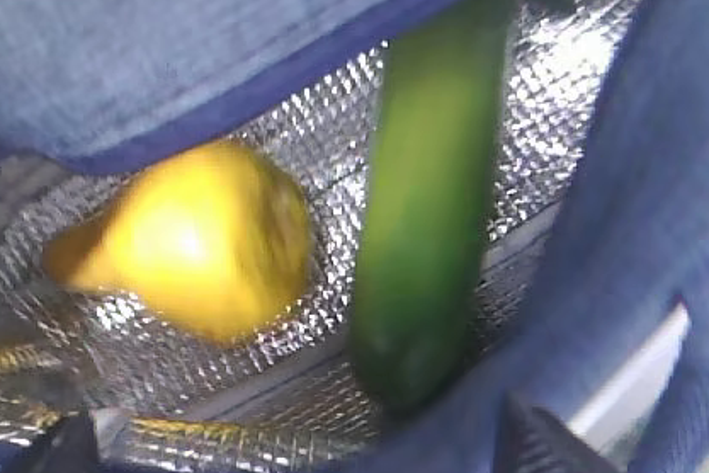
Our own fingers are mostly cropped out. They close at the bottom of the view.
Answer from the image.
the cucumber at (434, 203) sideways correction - Right: 3.9 cm
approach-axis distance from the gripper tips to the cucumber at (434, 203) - 11.4 cm
